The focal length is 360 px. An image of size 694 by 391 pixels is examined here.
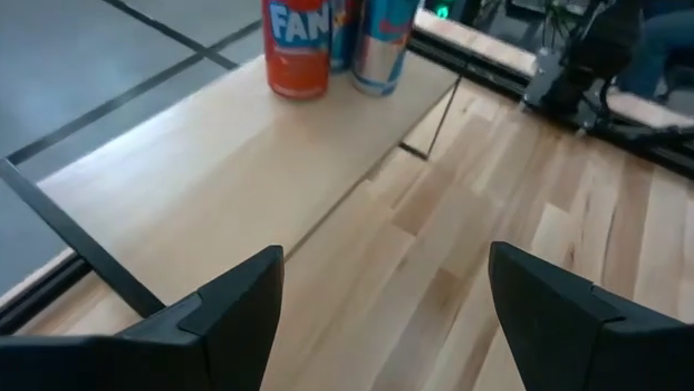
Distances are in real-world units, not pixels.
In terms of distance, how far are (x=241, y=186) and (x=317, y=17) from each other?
6.12 inches

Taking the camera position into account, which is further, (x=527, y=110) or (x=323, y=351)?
(x=527, y=110)

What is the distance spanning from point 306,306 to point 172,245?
0.589 feet

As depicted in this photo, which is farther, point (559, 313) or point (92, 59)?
point (92, 59)

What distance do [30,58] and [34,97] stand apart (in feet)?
1.047

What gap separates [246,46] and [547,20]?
6.167 ft

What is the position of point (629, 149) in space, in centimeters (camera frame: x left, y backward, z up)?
(-48.1, -60.8, 7.9)

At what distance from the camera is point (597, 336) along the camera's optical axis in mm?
63

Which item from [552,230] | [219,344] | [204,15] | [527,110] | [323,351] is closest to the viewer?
[219,344]

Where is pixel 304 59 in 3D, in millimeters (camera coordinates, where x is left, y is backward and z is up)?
(39, -333, 124)

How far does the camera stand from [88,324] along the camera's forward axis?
36.4 centimetres

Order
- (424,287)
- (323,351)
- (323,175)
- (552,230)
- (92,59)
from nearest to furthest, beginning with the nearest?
(323,175) < (323,351) < (424,287) < (552,230) < (92,59)

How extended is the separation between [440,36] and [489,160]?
0.336 metres

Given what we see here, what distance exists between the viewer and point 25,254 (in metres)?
1.236

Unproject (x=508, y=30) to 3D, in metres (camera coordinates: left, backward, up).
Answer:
(-1.032, -2.306, 1.052)

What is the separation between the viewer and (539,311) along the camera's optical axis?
7.9 cm

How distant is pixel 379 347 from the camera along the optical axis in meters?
0.379

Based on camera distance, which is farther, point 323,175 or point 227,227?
point 323,175

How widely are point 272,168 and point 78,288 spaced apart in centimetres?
26.4

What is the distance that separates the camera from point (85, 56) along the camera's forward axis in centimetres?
188.0

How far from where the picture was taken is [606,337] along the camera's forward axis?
0.202 ft

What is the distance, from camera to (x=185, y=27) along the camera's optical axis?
83.52 inches

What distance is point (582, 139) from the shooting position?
0.619 metres
